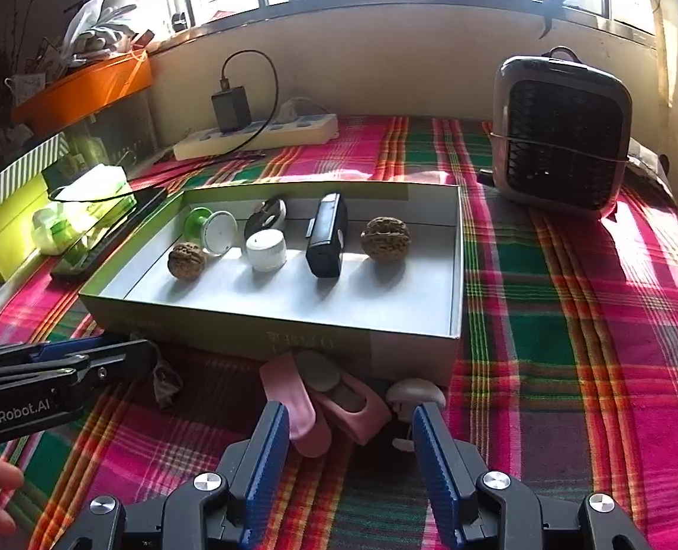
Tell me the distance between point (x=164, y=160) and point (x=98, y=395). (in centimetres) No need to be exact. 48
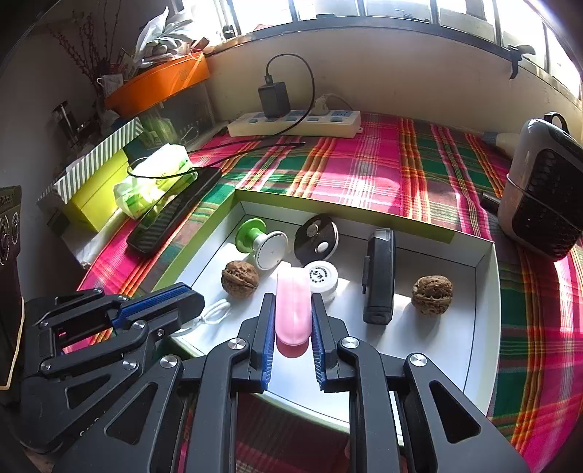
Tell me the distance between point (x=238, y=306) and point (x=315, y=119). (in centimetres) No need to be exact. 31
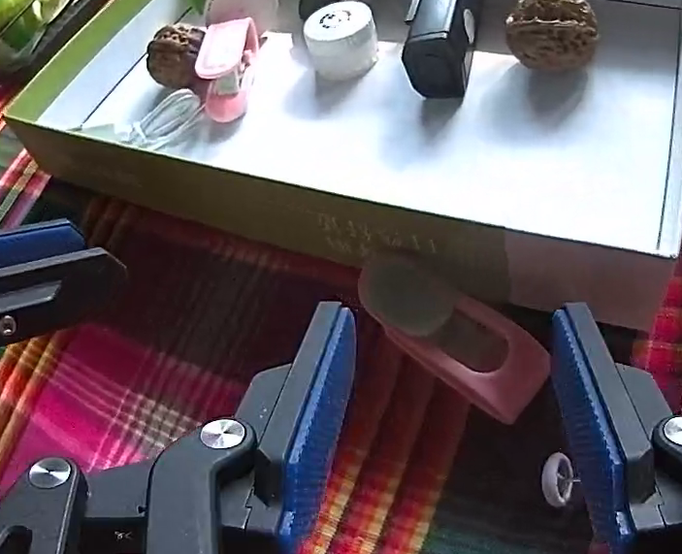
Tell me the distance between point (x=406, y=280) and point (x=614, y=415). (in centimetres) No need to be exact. 7
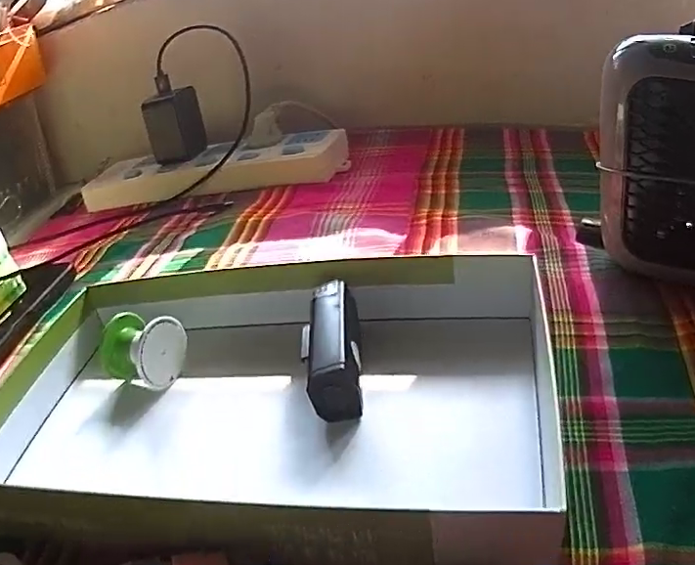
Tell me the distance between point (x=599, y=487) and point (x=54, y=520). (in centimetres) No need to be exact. 20
